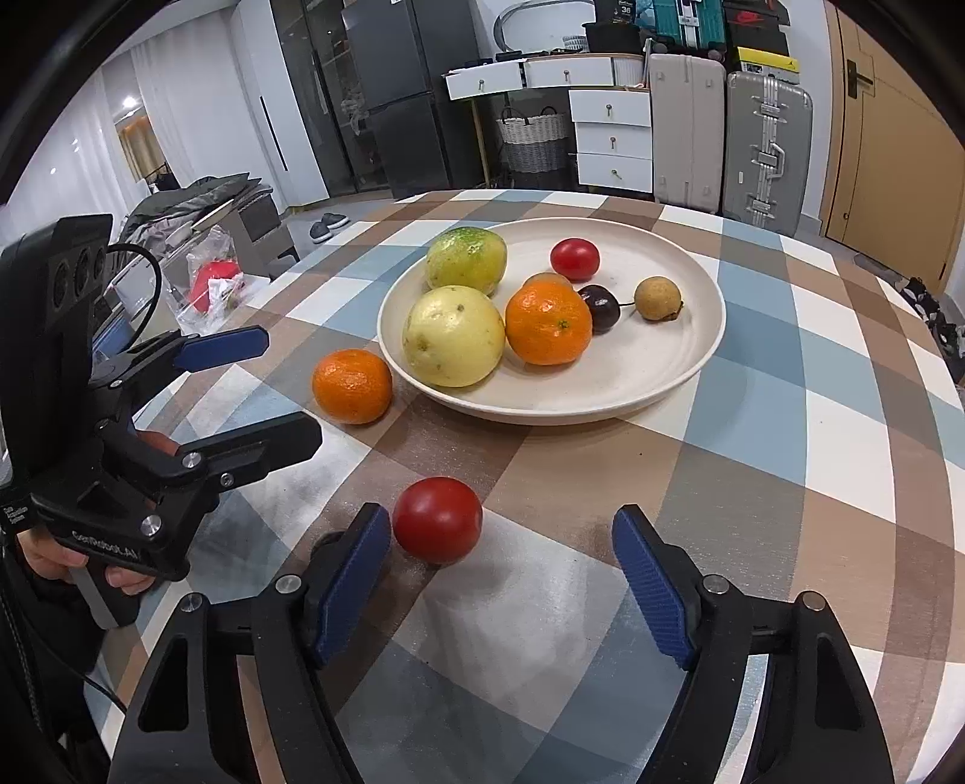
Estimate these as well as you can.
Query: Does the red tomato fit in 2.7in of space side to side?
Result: Yes.
